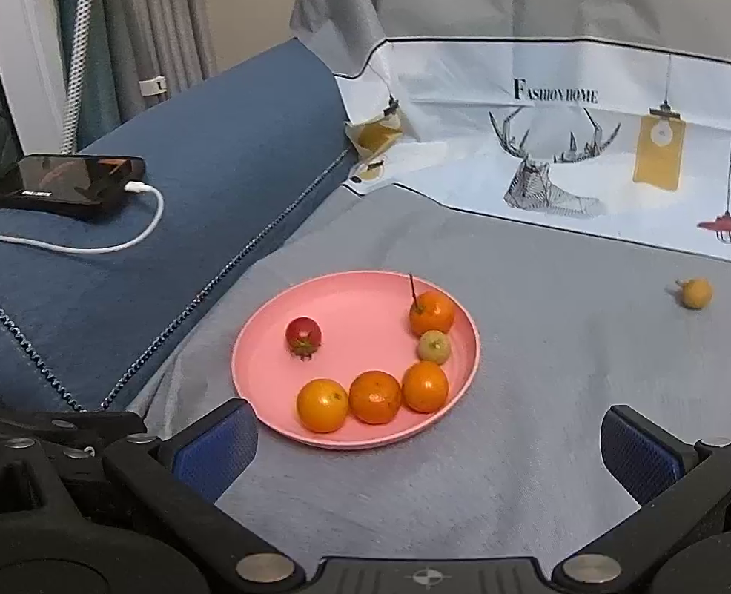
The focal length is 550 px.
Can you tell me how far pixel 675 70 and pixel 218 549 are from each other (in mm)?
733

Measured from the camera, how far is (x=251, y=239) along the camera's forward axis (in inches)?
22.46

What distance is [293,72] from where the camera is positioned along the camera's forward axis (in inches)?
26.48

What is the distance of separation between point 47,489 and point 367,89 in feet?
2.287

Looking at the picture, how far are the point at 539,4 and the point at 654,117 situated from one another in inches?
8.35

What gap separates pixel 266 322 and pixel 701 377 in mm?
378

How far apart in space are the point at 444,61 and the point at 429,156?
13.7cm

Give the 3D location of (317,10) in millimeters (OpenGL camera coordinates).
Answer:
(-81, 428, -755)

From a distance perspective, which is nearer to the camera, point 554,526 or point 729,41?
point 554,526

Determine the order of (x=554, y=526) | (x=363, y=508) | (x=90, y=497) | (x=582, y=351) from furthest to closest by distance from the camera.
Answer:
(x=582, y=351)
(x=363, y=508)
(x=554, y=526)
(x=90, y=497)

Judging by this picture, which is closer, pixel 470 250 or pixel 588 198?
pixel 470 250

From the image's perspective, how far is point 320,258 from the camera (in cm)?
56.5

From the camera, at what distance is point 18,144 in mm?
1022

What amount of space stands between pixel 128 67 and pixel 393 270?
0.673 meters

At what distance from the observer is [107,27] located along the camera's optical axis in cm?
82.6

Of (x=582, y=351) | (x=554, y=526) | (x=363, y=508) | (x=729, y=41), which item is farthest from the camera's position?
(x=729, y=41)

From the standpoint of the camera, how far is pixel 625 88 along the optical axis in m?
0.620

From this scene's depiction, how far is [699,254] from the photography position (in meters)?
0.519

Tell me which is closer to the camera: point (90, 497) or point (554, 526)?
point (90, 497)

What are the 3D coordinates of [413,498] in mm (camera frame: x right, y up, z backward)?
(30, -136, -357)

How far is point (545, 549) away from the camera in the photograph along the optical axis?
1.019ft

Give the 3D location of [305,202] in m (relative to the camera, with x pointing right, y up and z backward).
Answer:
(-0.073, 0.113, -0.659)

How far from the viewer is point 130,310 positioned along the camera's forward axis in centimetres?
42.0
